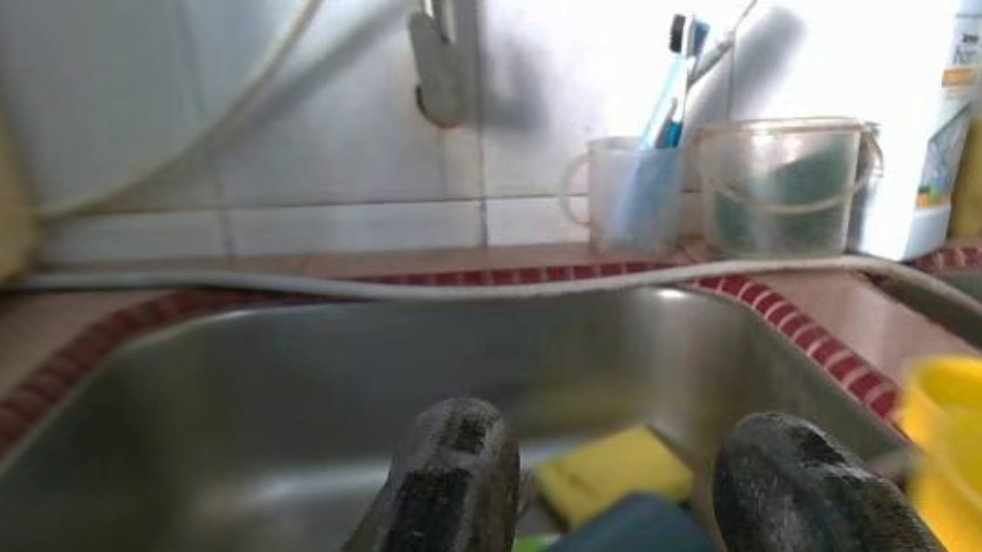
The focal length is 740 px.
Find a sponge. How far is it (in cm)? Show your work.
Position in the image: (583, 483)
Edge pixels: (541, 491), (678, 459)
Apparent span = sqrt((678 - 541)^2 + (491 - 459)^2) = 141 px
True span: about 9.7 cm
Depth = focal length * true span / apparent span = 740 * 9.7 / 141 = 50.9 cm
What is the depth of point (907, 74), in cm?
48.6
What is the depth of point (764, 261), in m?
0.496
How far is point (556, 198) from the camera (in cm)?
56.3
